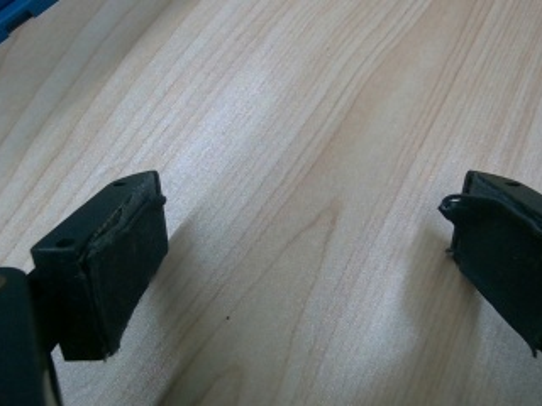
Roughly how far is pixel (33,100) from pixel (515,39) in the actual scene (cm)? 17.0 centimeters
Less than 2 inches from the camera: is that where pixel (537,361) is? no
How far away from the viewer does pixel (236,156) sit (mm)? 113 millimeters
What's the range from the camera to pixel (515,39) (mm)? 130 millimeters
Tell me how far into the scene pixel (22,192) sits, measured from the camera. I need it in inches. 4.3 inches
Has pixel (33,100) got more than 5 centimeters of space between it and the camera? yes
